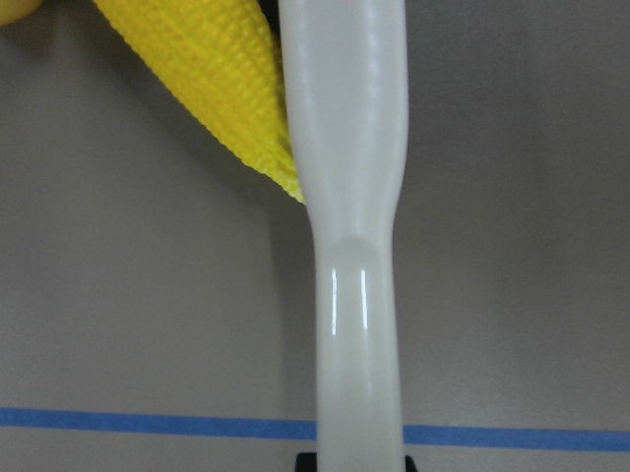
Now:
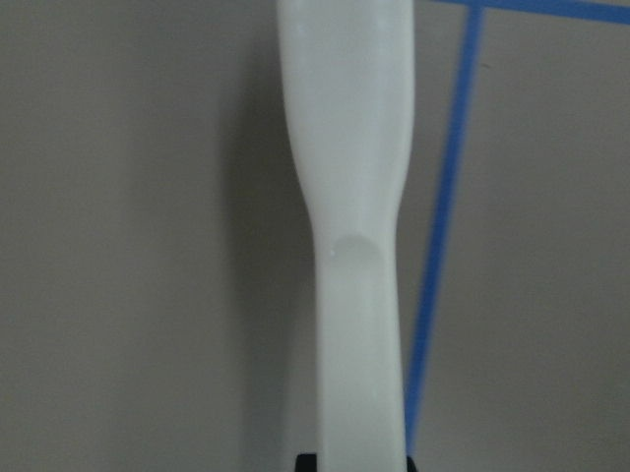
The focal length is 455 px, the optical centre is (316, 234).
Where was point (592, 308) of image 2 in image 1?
out of view
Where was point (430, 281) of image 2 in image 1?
out of view
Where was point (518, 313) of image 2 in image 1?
out of view
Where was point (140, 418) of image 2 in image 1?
[444, 170]
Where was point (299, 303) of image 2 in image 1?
out of view
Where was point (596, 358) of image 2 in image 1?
out of view
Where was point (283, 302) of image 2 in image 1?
out of view
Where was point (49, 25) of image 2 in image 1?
out of view
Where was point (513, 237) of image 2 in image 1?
out of view
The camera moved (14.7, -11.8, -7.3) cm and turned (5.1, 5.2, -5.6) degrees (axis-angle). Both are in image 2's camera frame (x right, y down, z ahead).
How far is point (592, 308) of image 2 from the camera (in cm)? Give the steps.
In image 1: out of view, so can't triangulate
Depth ≈ 27.8 cm
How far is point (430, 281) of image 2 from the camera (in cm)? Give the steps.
In image 1: out of view, so can't triangulate
Depth ≈ 27.5 cm
